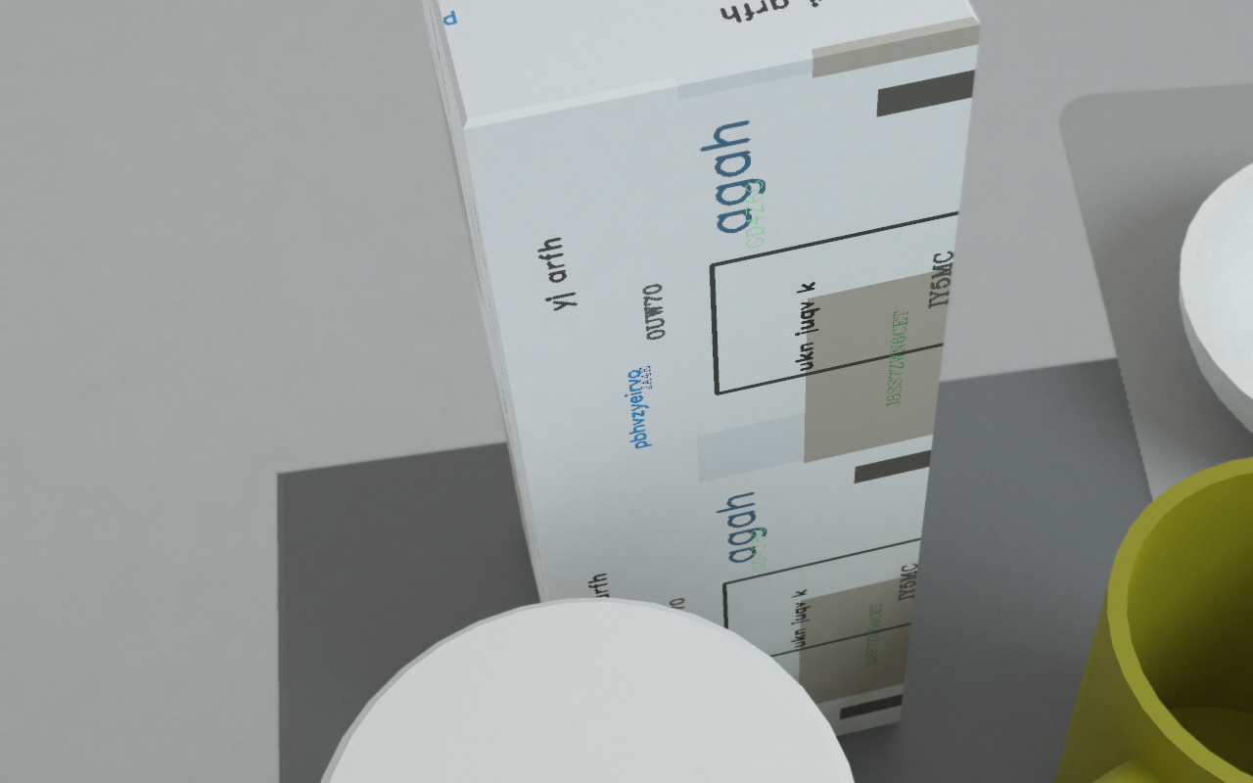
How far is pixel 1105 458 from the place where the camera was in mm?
409

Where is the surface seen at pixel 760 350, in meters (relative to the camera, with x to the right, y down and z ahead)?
(0.020, -0.006, 0.267)

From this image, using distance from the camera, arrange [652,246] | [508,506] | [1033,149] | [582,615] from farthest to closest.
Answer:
[1033,149], [508,506], [582,615], [652,246]

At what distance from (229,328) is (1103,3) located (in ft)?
3.112

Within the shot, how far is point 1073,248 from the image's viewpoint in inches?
66.45

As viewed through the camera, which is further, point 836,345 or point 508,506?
point 508,506

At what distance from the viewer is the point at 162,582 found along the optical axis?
152.5cm

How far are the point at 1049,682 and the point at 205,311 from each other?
4.668 feet

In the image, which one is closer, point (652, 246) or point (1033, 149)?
point (652, 246)

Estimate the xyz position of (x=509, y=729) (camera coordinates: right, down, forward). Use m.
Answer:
(-0.017, 0.048, 0.258)

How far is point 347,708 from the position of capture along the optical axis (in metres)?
0.382

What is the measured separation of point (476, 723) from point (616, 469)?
46 millimetres

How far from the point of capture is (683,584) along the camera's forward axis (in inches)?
12.30

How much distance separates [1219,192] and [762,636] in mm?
161

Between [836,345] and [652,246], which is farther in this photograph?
[836,345]

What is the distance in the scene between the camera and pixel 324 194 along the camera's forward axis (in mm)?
1792

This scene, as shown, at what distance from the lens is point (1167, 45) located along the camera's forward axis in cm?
184.6

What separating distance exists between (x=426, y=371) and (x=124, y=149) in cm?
44.7

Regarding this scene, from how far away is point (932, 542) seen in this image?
0.398 metres

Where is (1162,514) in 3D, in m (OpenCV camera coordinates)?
(0.087, 0.020, 0.297)

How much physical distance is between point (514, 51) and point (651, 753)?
0.098 metres

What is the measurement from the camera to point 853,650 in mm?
344

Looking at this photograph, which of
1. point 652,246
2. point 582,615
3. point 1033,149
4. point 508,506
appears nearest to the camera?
point 652,246
